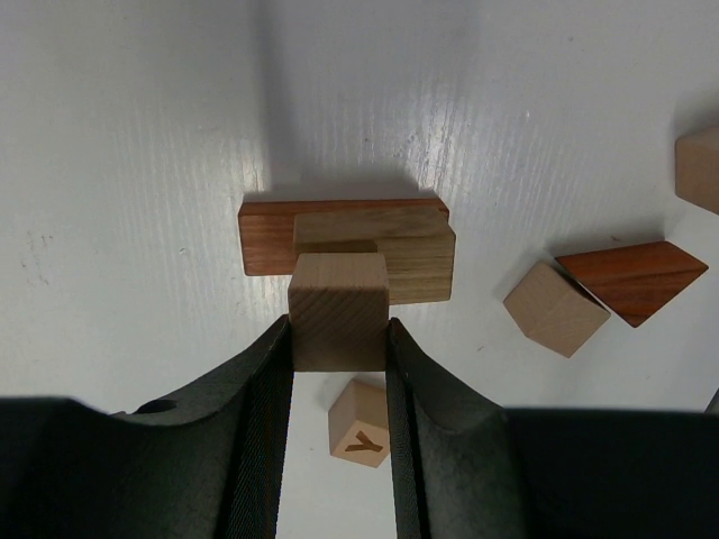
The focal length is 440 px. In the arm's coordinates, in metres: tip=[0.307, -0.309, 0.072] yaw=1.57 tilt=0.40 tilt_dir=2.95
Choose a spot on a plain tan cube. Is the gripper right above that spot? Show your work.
Plain tan cube: pixel (553, 311)
Where the gripper would land: (340, 324)
Offset right in the picture ≈ 0.099 m
Offset up in the picture ≈ -0.025 m (as if seen from straight overhead; perspective puts the point's pixel above the landing spot)
Picture right, in the arm's axes = (cos(yaw), sin(yaw)) = (cos(1.57), sin(1.57)) = (0.001, 1.000)
Picture up, in the arm's axes = (-sin(yaw), cos(yaw)) = (-1.000, 0.001)
Move = offset right × picture right + offset up × picture up = 0.099 × (0.001, 1.000) + (-0.025) × (-1.000, 0.001) = (0.025, 0.099) m
Goal = tip + move = (0.307, -0.309) + (0.025, 0.099) = (0.332, -0.210) m
Length of the move = √(0.025² + 0.099²) = 0.102 m
Lined up (within 0.02 m)? 0.102 ≥ 0.02, so no
